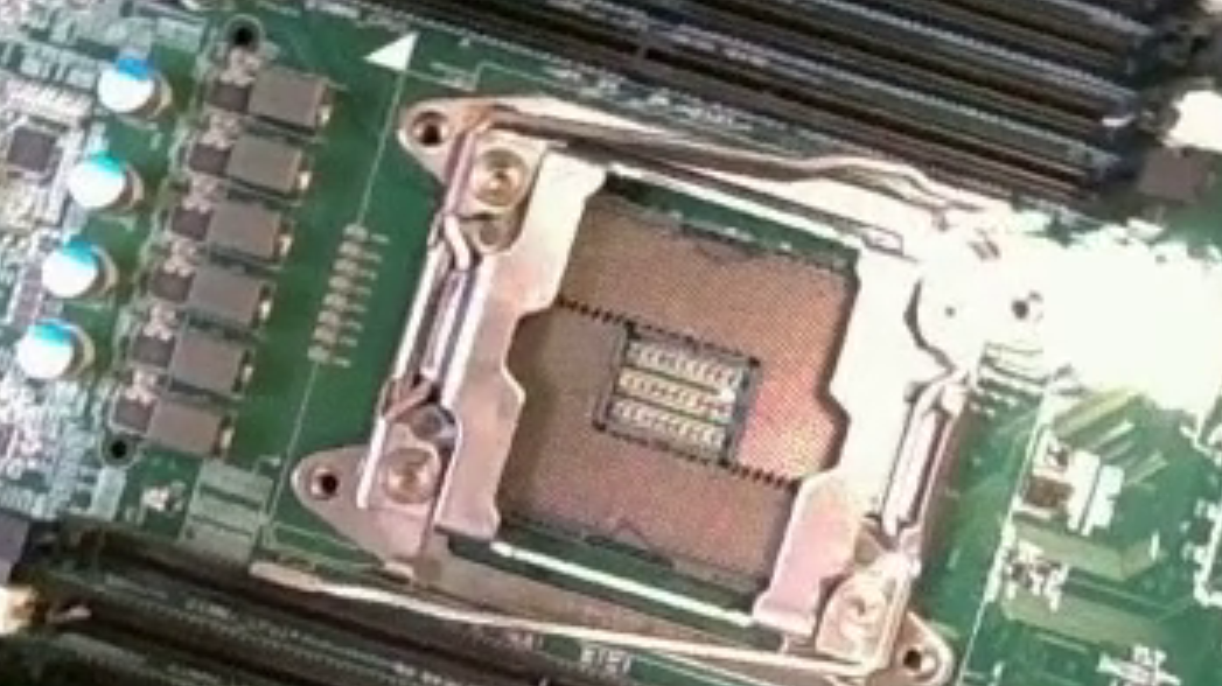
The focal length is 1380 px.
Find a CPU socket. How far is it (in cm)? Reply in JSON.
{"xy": [674, 397], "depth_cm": 20.8}
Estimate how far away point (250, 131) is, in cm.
21.0
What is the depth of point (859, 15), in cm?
20.8
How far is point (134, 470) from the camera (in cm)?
21.2
